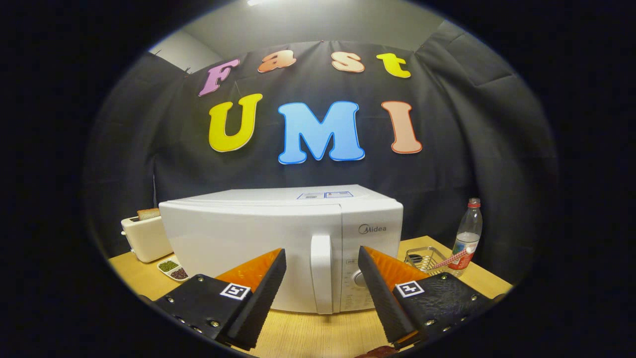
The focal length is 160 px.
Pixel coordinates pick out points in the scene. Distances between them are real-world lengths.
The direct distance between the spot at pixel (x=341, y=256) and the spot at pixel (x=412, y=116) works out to 30 inches.
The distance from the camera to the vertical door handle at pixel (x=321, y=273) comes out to 6 inches.
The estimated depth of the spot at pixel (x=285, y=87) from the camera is 24 inches.
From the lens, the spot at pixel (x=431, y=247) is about 11 inches away.
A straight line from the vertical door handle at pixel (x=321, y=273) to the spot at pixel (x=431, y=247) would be 11 inches long.
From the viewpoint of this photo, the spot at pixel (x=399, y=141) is 24 inches away.
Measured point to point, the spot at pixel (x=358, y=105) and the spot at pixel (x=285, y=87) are 14 inches apart.
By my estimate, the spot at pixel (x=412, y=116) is 24 inches from the camera.
